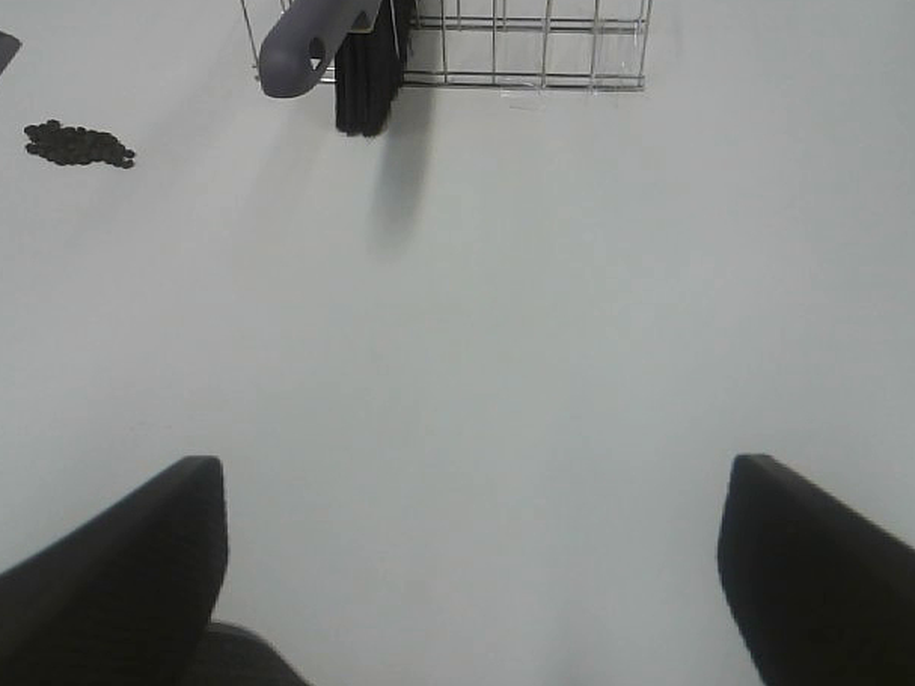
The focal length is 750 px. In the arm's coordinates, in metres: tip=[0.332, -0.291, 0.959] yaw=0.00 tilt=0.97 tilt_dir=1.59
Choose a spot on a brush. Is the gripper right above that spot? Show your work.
Brush: pixel (315, 39)
Where the gripper would land: below the picture
Gap right in the picture ≈ -0.081 m
Gap up in the picture ≈ 0.302 m
Picture right, in the arm's axes = (cos(yaw), sin(yaw)) = (cos(0.00), sin(0.00)) = (1.000, 0.000)
Picture up, in the arm's axes = (-sin(yaw), cos(yaw)) = (0.000, 1.000)
Move = gap right × picture right + gap up × picture up = -0.081 × (1.000, 0.000) + 0.302 × (0.000, 1.000) = (-0.081, 0.302) m
Target = tip + move = (0.332, -0.291) + (-0.081, 0.302) = (0.251, 0.011) m
Length of the move = √((-0.081)² + 0.302²) = 0.313 m
Lined up (within 0.02 m)? 0.313 ≥ 0.02, so no
